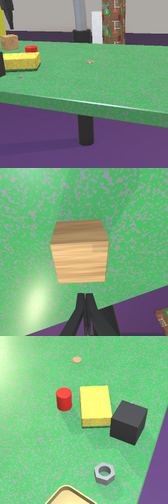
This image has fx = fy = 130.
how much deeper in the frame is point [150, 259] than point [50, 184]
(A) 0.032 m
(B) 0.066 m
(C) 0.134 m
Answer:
(B)
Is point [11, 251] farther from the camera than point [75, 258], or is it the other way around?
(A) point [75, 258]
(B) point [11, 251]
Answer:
(B)
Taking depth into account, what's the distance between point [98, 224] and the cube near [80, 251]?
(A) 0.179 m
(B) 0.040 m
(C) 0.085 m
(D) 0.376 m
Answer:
(B)
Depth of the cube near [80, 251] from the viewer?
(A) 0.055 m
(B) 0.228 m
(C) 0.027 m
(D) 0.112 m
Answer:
(D)
